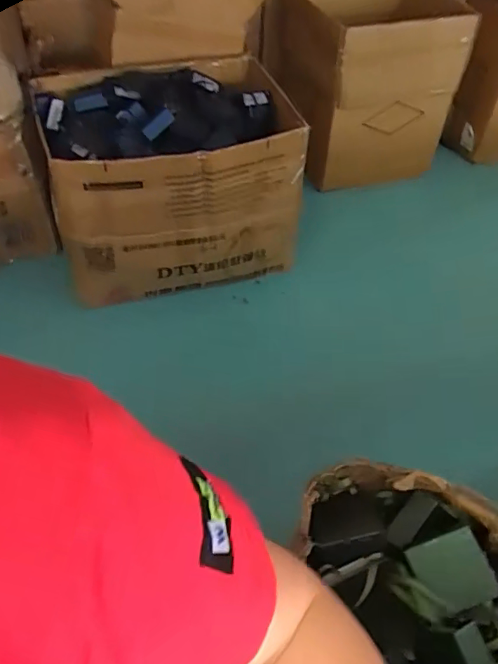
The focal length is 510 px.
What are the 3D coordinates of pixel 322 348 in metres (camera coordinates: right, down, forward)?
(0.267, 0.059, 1.820)

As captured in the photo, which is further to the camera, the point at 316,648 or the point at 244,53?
the point at 244,53

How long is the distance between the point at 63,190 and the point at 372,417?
4.158 feet

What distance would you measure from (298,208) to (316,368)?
65.3cm

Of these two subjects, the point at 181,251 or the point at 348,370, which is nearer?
the point at 181,251

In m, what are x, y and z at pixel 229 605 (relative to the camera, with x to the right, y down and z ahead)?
(-0.010, 0.137, 0.253)

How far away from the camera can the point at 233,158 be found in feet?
3.84

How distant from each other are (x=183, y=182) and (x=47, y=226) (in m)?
0.52

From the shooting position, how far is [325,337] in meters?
1.80

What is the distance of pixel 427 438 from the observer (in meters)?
1.80

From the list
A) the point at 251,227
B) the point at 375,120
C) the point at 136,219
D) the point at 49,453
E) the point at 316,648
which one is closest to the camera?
the point at 49,453

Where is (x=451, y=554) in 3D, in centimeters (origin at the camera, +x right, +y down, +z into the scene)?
(26.1, 28.7, 65.1)

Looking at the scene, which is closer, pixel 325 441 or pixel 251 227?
pixel 251 227

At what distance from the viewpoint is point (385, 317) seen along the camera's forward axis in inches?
71.70

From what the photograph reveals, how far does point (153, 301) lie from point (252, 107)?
0.72 metres

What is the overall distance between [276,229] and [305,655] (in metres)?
1.17

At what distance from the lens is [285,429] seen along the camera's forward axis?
184.0 cm

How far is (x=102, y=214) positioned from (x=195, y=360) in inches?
29.53

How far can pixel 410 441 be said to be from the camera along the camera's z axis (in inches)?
70.30

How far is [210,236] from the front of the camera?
4.304ft

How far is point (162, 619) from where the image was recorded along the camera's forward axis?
0.22m

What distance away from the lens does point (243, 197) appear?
1.27 metres

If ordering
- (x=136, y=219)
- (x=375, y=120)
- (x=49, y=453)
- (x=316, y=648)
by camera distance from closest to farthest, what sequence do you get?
(x=49, y=453), (x=316, y=648), (x=136, y=219), (x=375, y=120)
